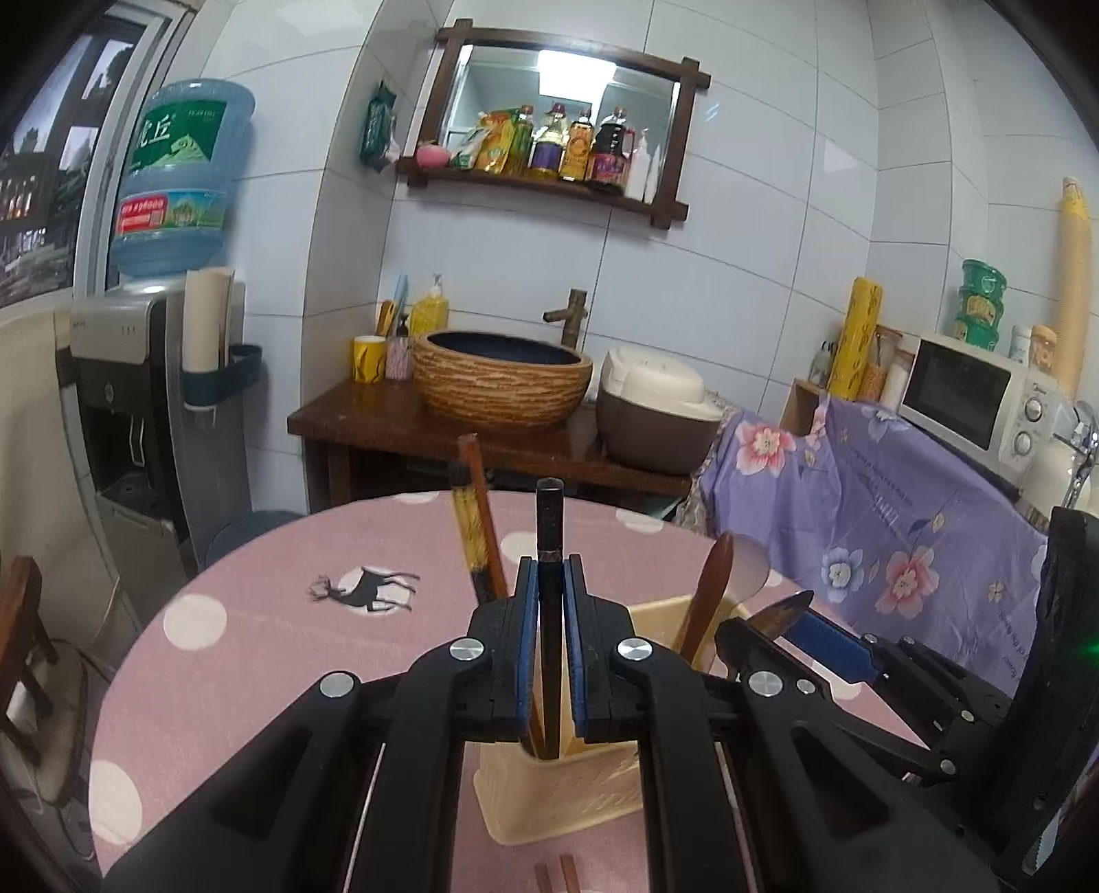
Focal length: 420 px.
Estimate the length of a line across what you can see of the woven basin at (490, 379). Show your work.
Real span: about 33.6 cm
Edge pixels: (414, 366), (583, 396)
Apparent span = sqrt((583 - 414)^2 + (396 - 366)^2) = 172 px
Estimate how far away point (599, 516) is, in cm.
57.8
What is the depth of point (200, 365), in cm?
49.3
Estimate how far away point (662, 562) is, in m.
0.501
